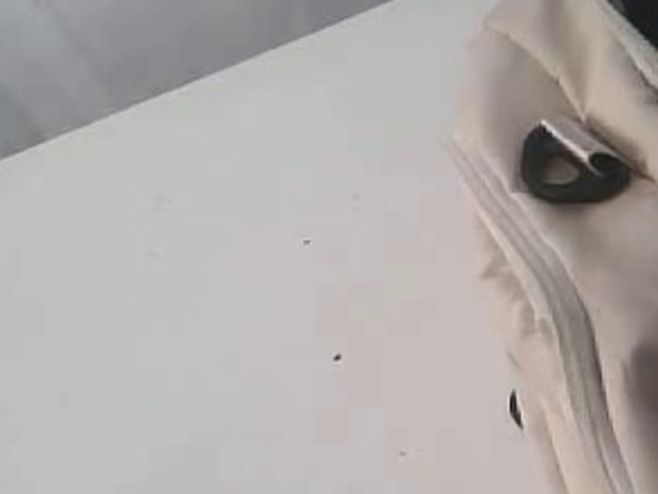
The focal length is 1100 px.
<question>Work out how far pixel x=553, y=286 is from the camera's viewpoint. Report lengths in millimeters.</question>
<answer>Roughly 325 mm.</answer>
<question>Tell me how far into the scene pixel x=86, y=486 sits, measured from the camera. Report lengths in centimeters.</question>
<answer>Pixel x=86, y=486 sits about 57.5 cm away.</answer>
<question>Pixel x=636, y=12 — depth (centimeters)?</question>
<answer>Depth: 44.2 cm.</answer>
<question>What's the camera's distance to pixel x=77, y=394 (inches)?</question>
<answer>24.4 in from the camera.</answer>
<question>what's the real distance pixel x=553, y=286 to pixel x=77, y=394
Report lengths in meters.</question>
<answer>About 0.363 m, straight-line.</answer>
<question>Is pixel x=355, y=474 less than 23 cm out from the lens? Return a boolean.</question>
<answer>false</answer>
